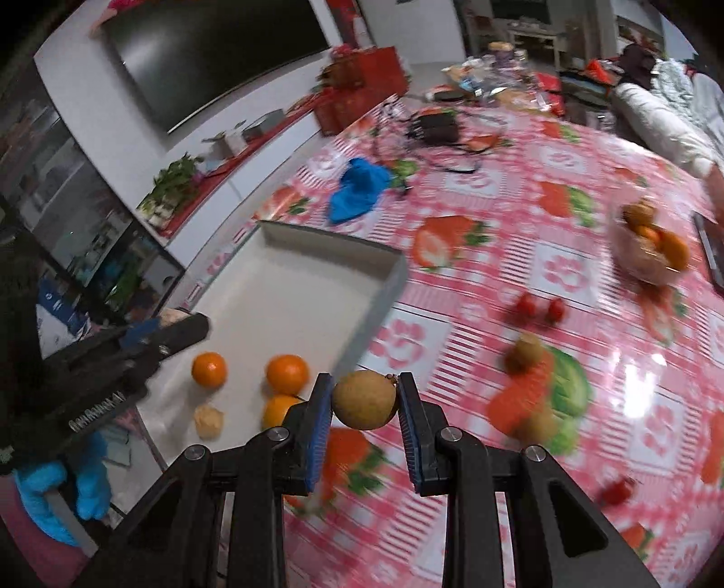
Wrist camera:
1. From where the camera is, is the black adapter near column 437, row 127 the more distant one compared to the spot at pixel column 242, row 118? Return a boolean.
False
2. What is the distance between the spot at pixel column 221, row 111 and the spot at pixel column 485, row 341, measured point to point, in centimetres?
209.0 cm
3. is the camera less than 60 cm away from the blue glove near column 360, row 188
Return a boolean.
True
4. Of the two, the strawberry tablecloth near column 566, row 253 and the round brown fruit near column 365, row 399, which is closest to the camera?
The round brown fruit
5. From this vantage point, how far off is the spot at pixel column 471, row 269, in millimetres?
244 mm
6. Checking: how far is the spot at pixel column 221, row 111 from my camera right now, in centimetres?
135.8 cm
